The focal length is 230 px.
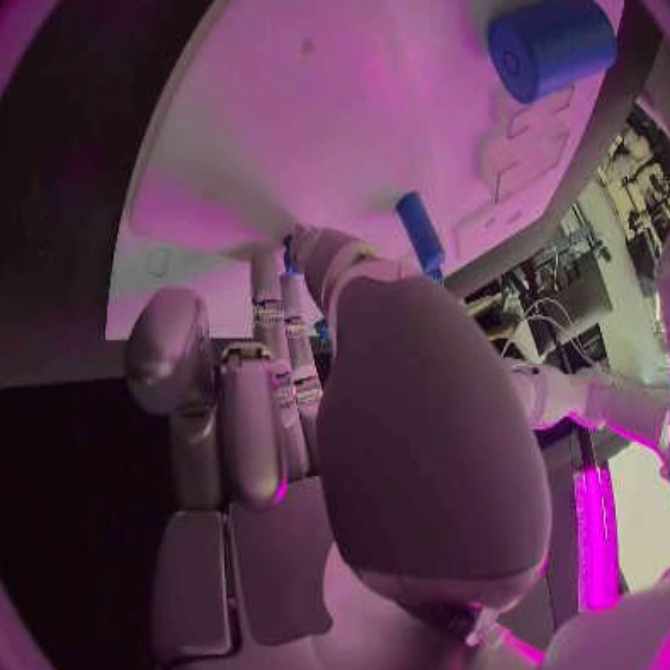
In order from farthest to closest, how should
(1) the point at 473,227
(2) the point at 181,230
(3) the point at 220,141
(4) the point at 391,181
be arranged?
(1) the point at 473,227, (4) the point at 391,181, (2) the point at 181,230, (3) the point at 220,141

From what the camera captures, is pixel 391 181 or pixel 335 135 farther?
pixel 391 181

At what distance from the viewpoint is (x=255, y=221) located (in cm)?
11.7

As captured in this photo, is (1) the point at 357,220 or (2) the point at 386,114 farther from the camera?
(1) the point at 357,220

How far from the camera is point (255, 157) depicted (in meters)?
0.085

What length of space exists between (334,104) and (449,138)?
0.076m

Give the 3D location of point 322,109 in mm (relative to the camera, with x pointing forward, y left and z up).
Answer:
(77, 6, 74)

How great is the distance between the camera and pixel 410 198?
0.130 meters

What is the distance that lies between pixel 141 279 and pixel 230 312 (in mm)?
83

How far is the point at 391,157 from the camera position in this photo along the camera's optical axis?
110 mm

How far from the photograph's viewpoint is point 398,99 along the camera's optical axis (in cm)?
8.1

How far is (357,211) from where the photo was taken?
0.466ft

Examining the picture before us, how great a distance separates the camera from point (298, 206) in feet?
0.395

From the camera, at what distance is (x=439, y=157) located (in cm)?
11.8

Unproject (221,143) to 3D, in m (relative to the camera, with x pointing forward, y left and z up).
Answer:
(0.073, 0.045, 0.060)

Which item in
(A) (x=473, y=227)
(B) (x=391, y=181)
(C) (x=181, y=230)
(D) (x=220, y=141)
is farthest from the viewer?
(A) (x=473, y=227)

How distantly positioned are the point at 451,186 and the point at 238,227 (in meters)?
0.149

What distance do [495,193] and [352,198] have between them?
116 mm

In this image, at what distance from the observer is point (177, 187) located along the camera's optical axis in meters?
0.078

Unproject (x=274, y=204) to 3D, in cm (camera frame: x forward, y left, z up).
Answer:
(11.3, 3.2, 5.5)

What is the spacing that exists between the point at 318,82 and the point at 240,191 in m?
0.053
